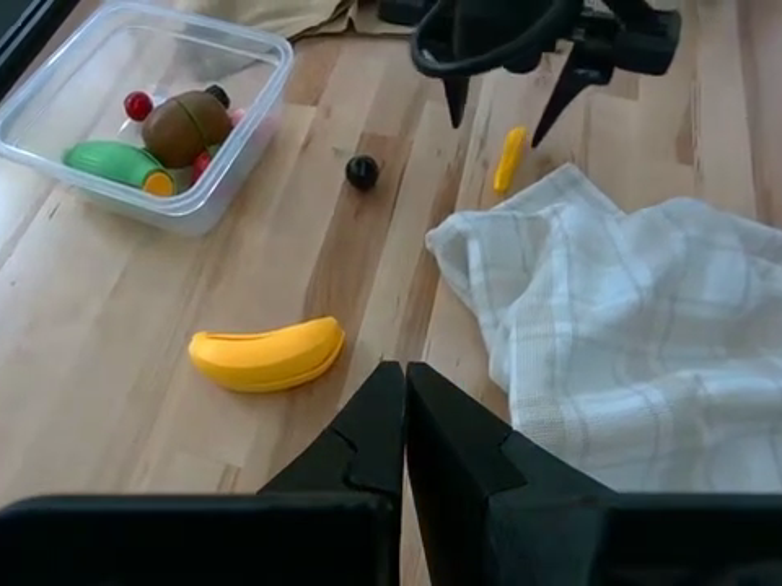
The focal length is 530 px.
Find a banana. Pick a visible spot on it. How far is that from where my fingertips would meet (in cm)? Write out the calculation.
Where the fingertips would meet: pixel (412, 389), depth ~ 11.0 cm
Banana: pixel (267, 360), depth ~ 31.5 cm
Forward = object depth - fingertip depth = 31.5 - 11.0 = 20.5 cm
Right of the fingertips ~ -6.7 cm
Down from the fingertips ~ 1.8 cm
Straight-line distance = sqrt(forward**2 + right**2 + down**2) = sqrt(20.5**2 + (-6.7)**2 + 1.8**2) = 21.6 cm
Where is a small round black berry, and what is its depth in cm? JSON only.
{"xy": [362, 168], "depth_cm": 39.5}
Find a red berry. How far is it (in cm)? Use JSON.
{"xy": [137, 100], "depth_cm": 42.2}
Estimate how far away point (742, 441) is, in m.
0.261
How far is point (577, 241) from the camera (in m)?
0.338
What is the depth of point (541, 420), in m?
0.250
